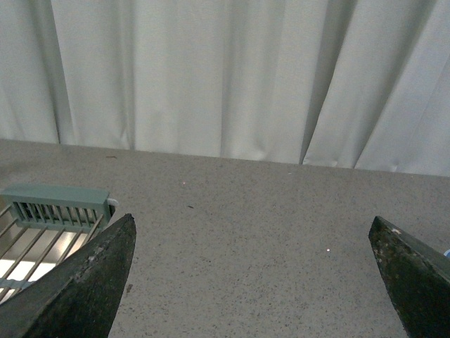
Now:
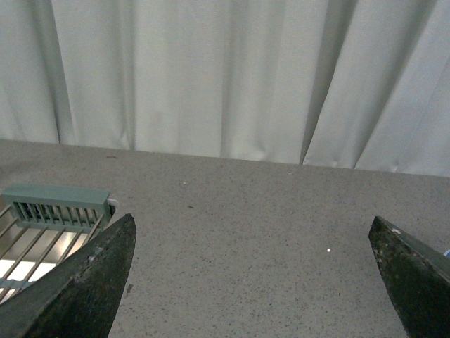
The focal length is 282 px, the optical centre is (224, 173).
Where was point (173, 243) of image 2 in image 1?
[173, 243]
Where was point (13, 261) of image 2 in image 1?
[13, 261]
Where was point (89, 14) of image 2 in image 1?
[89, 14]
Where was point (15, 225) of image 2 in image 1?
[15, 225]
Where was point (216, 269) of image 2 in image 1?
[215, 269]
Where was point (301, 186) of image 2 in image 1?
[301, 186]
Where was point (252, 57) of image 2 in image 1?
[251, 57]
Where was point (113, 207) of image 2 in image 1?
[113, 207]
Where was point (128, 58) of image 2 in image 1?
[127, 57]
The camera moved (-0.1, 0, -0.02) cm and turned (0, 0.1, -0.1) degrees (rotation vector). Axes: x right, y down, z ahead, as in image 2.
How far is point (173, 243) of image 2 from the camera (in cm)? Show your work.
Match in image 1: (173, 243)
Lens distortion: small
Without the rotation = (173, 243) rotated by (0, -0.1, 0.1) degrees = (172, 243)
Parallax in x = 172 − 173 = -1 px, too small to triangulate
Depth by eye ≈ 44.1 cm
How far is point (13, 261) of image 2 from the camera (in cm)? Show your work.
Match in image 1: (13, 261)
Lens distortion: small
Without the rotation = (13, 261) rotated by (0, -0.1, 0.1) degrees = (12, 261)
Parallax in x = 12 − 13 = -1 px, too small to triangulate
Depth by eye ≈ 44.7 cm
